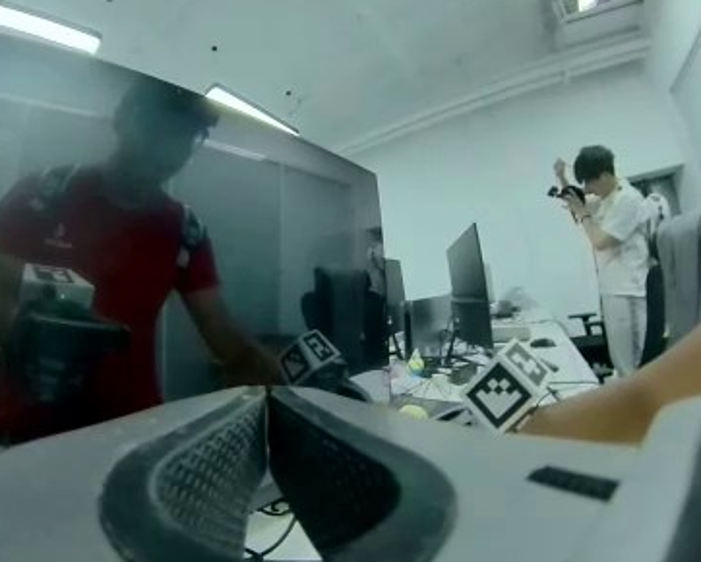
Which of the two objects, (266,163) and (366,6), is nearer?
(266,163)

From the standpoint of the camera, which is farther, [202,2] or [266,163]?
[202,2]

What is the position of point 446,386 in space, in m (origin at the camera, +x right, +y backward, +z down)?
(0.300, -0.918, 0.322)

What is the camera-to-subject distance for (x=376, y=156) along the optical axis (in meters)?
3.486

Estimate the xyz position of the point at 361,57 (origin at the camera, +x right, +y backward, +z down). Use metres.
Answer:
(0.245, -2.588, -2.294)

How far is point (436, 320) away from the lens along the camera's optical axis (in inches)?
55.96

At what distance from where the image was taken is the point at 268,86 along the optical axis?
2729 mm

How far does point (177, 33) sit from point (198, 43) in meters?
0.229

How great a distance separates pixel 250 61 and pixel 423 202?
7.863 feet

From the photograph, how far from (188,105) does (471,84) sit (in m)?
3.757

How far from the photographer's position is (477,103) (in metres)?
2.787

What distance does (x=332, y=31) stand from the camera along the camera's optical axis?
2198 millimetres

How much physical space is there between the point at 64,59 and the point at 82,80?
0.078ft

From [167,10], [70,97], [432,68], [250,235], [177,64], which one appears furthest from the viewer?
[432,68]

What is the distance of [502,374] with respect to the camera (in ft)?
1.019

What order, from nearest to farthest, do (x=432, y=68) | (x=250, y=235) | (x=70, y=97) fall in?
1. (x=70, y=97)
2. (x=250, y=235)
3. (x=432, y=68)

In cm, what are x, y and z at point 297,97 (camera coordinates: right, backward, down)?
(-53.3, -303.1, -217.3)

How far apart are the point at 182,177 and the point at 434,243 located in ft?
10.597

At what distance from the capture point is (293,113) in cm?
329.0

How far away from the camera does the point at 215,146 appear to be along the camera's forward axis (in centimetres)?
22.9

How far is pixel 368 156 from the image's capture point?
139.03 inches

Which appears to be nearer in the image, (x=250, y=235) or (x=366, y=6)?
(x=250, y=235)

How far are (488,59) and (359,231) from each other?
3.687 meters
